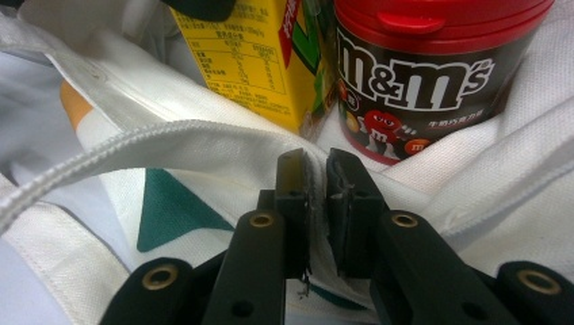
- which is deeper the spot at column 19, row 104 or the red-lidded candy tub at pixel column 418, row 75
- The spot at column 19, row 104
- How far from the camera would you say the spot at column 474, row 245 is?
- 3.4 in
- How far does the spot at column 378, row 126 lie from the point of view of this shot?
- 4.6 in
